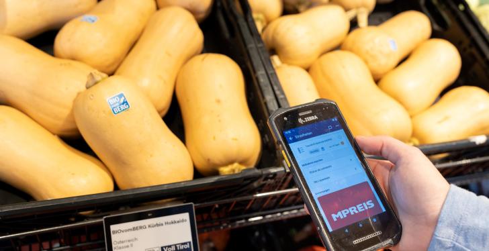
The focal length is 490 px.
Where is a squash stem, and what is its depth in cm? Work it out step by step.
Position in the image: (231, 169)
Endpoints: (217, 170), (247, 167)
Apparent size = √((247 − 217)² + (170 − 167)²) = 30 px
Physical size ≈ 3.9 cm
Depth = focal length × physical size ÷ apparent size = 490 × 3.9 ÷ 30 = 63.7 cm
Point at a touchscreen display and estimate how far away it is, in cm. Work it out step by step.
Position in the image: (333, 174)
Endpoints: (306, 125), (360, 219)
Apparent size = √((360 − 306)² + (219 − 125)²) = 108 px
Physical size ≈ 11.7 cm
Depth = focal length × physical size ÷ apparent size = 490 × 11.7 ÷ 108 = 53.1 cm
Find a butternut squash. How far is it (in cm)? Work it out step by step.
Position in the image: (217, 115)
Endpoints: (201, 55), (230, 172)
Apparent size = √((230 − 201)² + (172 − 55)²) = 121 px
Physical size ≈ 16.4 cm
Depth = focal length × physical size ÷ apparent size = 490 × 16.4 ÷ 121 = 66.4 cm
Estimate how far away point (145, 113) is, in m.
0.611
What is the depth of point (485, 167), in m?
0.768
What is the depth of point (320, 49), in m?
0.822
